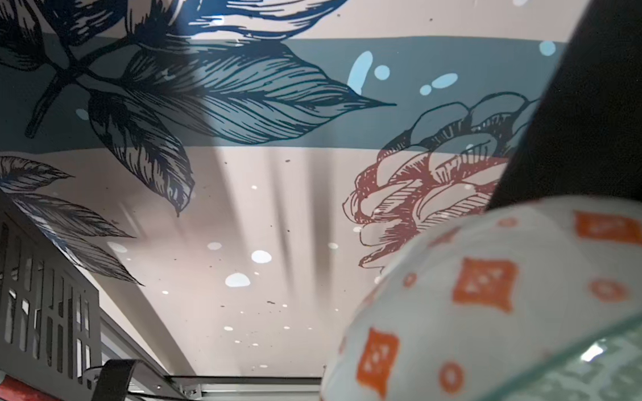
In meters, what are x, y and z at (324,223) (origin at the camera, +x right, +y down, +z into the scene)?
(0.004, 0.022, 0.374)

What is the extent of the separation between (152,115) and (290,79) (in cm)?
11.0

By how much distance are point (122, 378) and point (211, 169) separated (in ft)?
0.553

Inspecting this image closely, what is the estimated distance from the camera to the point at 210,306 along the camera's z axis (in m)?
0.512

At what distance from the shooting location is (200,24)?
0.238 metres

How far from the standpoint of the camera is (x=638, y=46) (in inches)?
3.11

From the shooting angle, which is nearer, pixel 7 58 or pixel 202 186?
pixel 7 58

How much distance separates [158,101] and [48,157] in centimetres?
12.3

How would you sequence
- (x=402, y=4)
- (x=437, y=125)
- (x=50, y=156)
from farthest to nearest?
(x=50, y=156) > (x=437, y=125) > (x=402, y=4)

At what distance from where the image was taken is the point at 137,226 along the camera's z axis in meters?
0.389

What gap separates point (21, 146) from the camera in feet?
1.035

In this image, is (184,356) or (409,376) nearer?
(409,376)

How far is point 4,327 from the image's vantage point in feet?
0.769

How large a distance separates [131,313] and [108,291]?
0.060m

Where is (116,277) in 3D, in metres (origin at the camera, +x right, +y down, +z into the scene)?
(-0.247, 0.088, 0.462)

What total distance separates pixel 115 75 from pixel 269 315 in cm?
35.4

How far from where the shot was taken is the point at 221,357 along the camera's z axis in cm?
64.1

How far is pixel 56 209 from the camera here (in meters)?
0.373

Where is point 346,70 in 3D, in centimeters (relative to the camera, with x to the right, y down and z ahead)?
(1.7, -7.9, 25.4)

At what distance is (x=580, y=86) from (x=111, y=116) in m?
0.298

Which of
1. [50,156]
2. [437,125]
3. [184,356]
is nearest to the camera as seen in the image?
[437,125]

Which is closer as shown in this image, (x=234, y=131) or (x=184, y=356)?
(x=234, y=131)

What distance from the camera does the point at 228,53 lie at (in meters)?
0.251
